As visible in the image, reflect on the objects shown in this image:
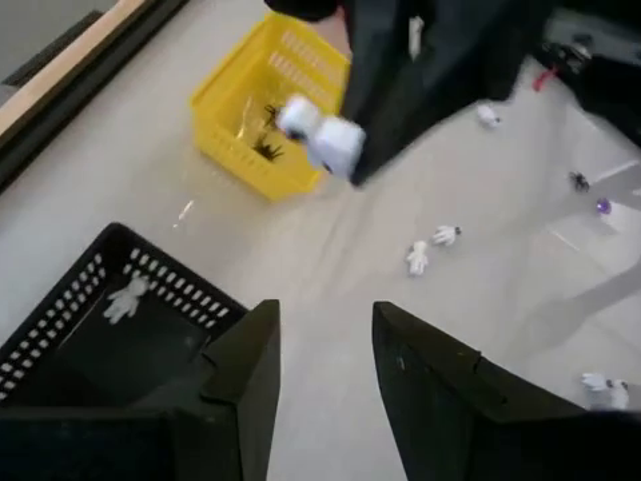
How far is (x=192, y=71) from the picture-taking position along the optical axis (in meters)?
0.385

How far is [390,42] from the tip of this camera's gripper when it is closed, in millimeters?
104

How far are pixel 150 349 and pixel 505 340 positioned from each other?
348 millimetres

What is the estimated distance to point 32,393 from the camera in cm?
24.7

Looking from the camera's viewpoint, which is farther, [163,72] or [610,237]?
[610,237]

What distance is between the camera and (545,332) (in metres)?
0.486

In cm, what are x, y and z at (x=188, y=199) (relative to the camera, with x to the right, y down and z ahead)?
(-10.7, -3.3, 34.3)

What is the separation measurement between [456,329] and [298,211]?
19.2cm

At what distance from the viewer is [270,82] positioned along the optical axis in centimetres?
41.7

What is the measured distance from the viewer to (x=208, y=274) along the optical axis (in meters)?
0.330

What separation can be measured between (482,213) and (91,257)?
0.411m

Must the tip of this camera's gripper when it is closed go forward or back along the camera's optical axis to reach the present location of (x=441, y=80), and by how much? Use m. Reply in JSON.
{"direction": "forward", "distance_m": 0.042}

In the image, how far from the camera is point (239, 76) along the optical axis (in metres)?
0.384

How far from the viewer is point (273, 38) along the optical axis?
40.0 centimetres

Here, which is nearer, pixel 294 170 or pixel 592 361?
pixel 294 170

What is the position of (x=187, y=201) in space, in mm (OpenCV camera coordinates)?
(-108, -32, 342)

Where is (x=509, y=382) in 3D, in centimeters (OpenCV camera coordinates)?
(2.9, 2.2, 6.8)

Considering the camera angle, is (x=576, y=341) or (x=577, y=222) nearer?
(x=576, y=341)

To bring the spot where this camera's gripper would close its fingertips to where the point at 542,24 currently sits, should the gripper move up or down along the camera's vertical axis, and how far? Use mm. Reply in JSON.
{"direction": "up", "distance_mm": 90}

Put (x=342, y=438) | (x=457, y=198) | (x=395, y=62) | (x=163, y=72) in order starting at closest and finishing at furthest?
1. (x=395, y=62)
2. (x=342, y=438)
3. (x=163, y=72)
4. (x=457, y=198)

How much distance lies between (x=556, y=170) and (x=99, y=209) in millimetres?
569

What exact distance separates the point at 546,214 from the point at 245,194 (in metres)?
0.395

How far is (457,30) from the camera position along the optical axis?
0.485 feet

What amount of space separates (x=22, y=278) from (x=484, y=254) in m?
0.428

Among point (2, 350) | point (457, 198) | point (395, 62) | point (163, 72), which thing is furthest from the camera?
point (457, 198)

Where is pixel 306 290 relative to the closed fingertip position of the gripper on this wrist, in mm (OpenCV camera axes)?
(-15, 22, 255)

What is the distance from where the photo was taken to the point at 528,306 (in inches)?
19.11
